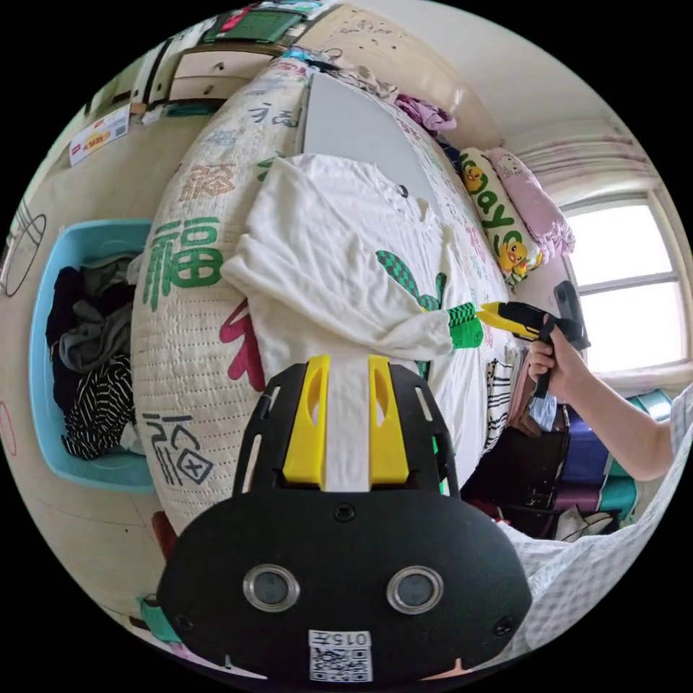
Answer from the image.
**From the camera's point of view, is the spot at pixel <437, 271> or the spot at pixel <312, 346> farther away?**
spot at pixel <437, 271>

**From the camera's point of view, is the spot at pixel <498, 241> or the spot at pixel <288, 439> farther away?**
spot at pixel <498, 241>

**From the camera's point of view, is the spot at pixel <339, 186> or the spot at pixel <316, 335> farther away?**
spot at pixel <339, 186>

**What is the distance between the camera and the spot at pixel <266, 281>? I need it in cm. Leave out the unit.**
15.6

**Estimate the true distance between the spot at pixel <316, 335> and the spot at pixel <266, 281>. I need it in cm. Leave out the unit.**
7.0

